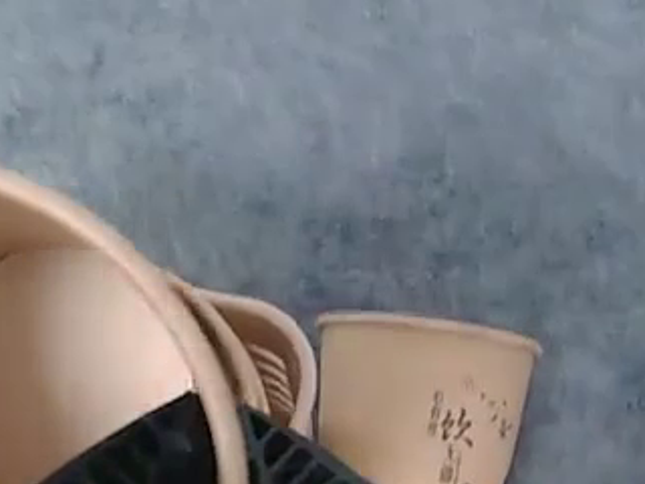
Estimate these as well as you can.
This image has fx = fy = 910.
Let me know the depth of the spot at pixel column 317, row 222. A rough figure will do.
about 14 in

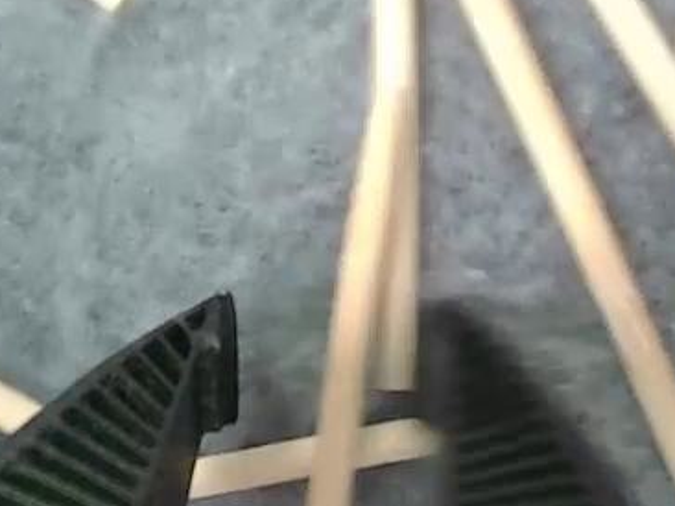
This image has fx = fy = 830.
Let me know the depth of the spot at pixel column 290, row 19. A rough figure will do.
about 5 in

